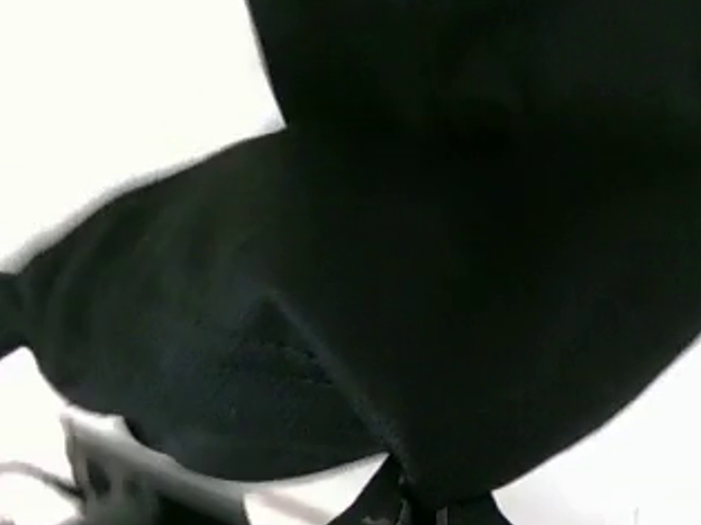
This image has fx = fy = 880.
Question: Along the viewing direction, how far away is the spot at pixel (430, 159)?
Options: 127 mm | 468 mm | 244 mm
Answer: 244 mm

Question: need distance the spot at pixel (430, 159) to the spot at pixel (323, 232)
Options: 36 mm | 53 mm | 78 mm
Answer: 53 mm

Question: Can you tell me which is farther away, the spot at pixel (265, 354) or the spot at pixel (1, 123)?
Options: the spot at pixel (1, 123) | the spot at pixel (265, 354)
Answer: the spot at pixel (1, 123)

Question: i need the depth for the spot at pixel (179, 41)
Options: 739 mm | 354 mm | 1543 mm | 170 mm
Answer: 354 mm

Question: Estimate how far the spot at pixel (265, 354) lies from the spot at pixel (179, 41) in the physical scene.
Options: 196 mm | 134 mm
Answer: 196 mm

